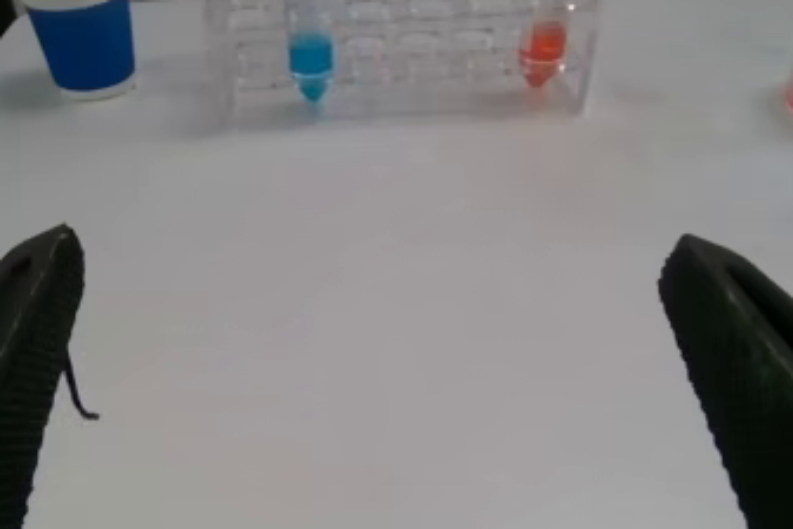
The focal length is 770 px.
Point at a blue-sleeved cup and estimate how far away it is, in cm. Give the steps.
Location: (95, 5)
Opposite edges: (31, 22), (127, 15)
Apparent size = √((127 - 31)² + (22 - 15)²) = 96 px
Real size ≈ 6.4 cm
Depth = focal length · real size / apparent size = 770 · 6.4 / 96 = 51.3 cm
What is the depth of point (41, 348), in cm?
9.7
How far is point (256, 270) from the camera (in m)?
0.388
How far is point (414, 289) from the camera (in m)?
0.370
